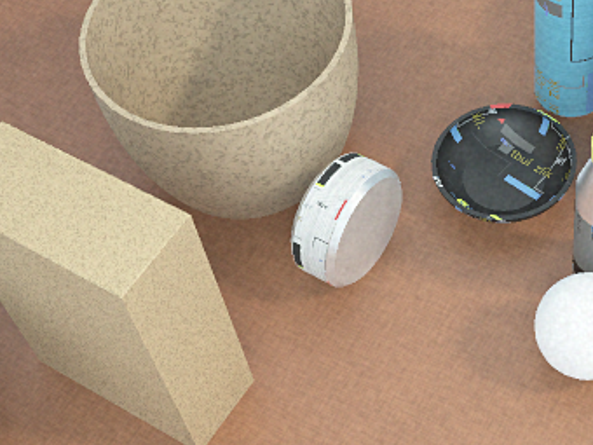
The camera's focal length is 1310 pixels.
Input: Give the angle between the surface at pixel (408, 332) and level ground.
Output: 0°
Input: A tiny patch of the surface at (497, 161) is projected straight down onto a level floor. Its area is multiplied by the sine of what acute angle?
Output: 90°
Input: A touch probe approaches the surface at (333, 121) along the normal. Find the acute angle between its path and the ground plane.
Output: 6°
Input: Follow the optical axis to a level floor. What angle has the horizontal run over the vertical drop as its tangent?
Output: 36°
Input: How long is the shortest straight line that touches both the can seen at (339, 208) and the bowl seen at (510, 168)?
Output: 1.1 in
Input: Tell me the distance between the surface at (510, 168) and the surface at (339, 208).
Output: 6.1 in
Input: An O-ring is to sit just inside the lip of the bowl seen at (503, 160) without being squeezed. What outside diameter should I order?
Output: 3.6 in
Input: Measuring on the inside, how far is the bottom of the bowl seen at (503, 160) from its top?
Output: 0.8 in
